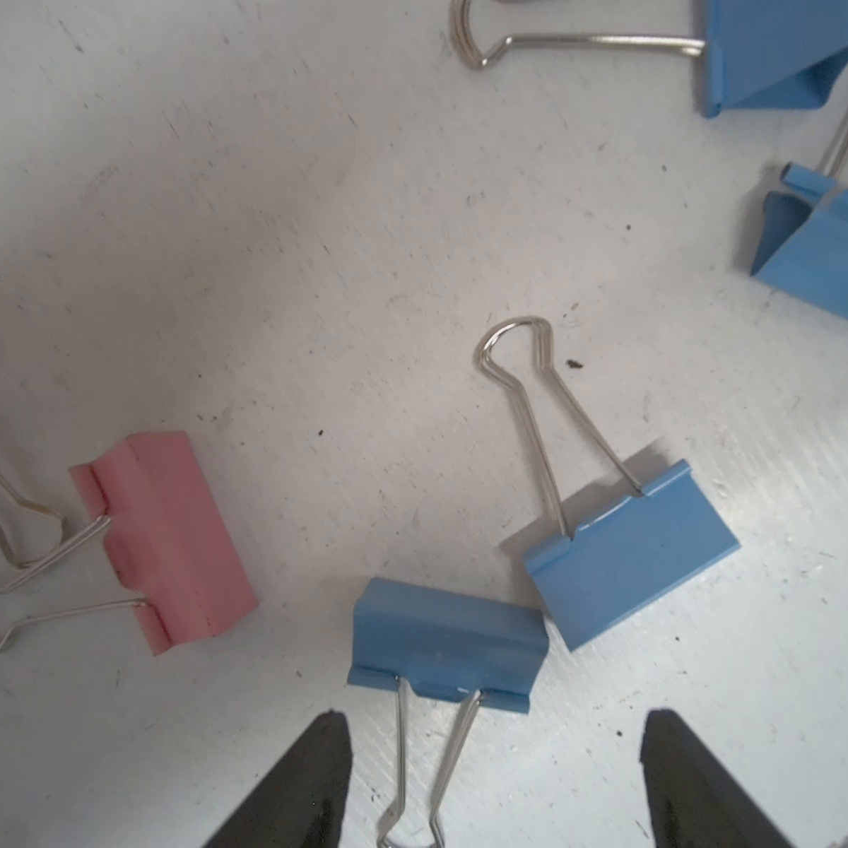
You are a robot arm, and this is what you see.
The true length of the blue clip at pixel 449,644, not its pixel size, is 0.05 m.
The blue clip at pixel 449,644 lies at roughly 0.12 m from the camera.
